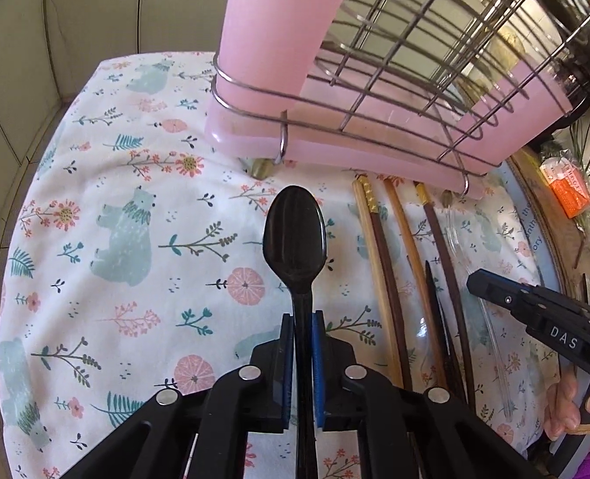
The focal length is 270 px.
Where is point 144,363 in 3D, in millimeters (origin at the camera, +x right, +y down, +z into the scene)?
(-76, 61, 109)

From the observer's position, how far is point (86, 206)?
0.13 metres

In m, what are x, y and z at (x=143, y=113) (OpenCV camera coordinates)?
(-0.121, -0.101, 0.173)

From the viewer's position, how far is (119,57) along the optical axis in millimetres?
201

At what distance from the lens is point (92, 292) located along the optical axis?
0.375ft

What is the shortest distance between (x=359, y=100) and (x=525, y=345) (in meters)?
0.29

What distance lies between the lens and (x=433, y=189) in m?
0.24

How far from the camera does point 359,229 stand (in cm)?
18.5

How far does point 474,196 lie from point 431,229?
7.7 centimetres

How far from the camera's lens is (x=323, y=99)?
0.605 feet

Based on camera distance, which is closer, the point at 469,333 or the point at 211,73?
the point at 469,333

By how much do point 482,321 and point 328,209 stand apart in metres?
0.17

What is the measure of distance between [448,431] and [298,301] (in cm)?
8.7

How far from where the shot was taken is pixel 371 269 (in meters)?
0.17

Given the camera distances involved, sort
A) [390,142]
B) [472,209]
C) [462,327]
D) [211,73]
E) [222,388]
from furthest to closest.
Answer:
1. [472,209]
2. [211,73]
3. [390,142]
4. [462,327]
5. [222,388]

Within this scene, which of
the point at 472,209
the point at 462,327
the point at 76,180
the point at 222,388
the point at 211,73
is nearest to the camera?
the point at 222,388

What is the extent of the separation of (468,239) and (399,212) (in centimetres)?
9.8

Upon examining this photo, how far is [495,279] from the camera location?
157 mm

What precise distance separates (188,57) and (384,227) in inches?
10.20

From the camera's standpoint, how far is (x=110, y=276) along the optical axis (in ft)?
0.40

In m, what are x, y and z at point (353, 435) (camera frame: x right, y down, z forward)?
(0.032, 0.110, 0.119)

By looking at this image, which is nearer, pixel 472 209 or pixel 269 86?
pixel 269 86

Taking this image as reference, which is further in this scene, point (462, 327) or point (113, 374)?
point (462, 327)
